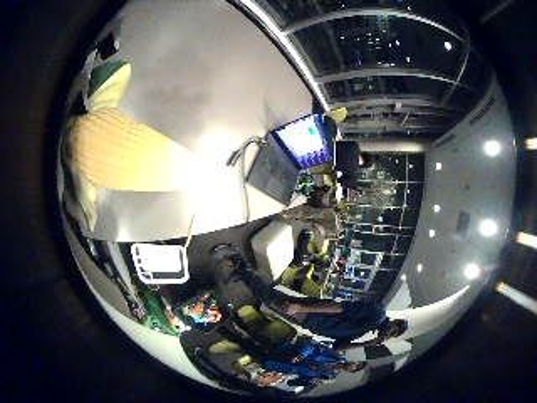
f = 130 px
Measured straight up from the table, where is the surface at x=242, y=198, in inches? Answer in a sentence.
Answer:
Its height is 0.0 in.
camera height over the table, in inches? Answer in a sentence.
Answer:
It's 14.7 in up.
